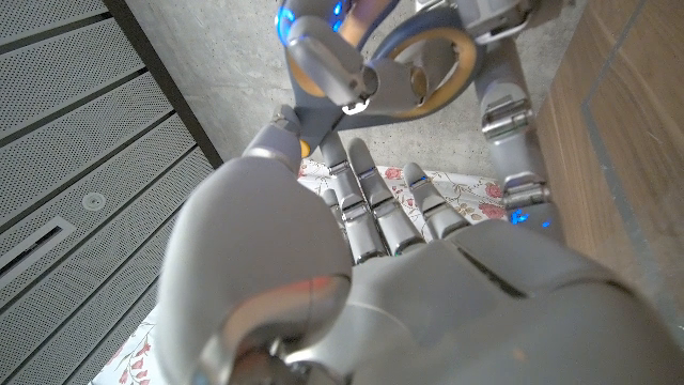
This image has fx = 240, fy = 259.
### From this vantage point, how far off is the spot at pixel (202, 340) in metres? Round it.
0.04

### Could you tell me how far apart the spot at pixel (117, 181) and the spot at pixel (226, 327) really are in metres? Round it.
1.34

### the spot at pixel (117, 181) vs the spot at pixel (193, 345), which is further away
spot at pixel (117, 181)

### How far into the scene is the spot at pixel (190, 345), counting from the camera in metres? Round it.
0.04

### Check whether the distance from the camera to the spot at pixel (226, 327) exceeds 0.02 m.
yes

